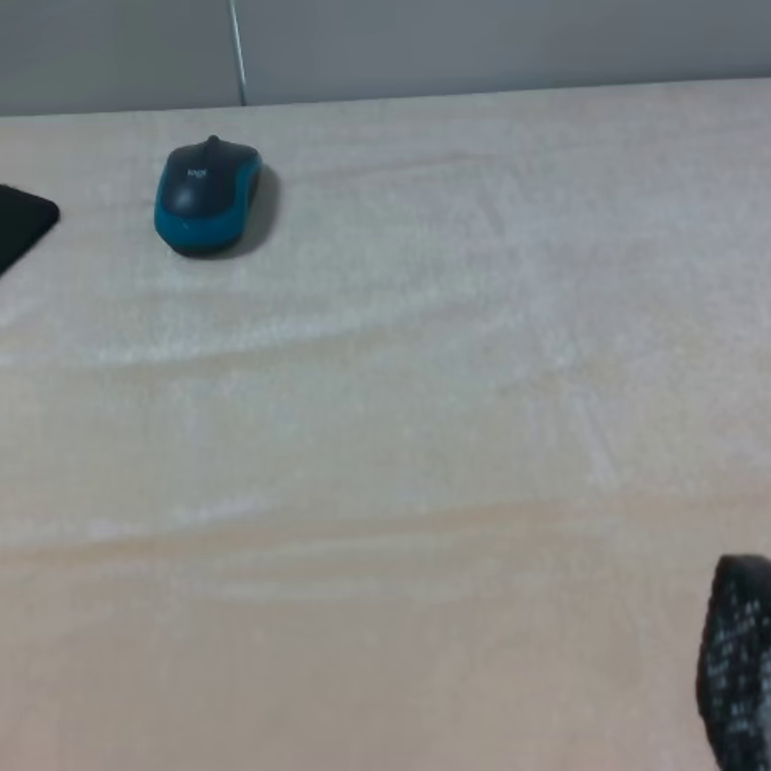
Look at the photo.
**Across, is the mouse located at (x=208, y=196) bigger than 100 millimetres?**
No

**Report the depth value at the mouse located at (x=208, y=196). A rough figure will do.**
0.55 metres

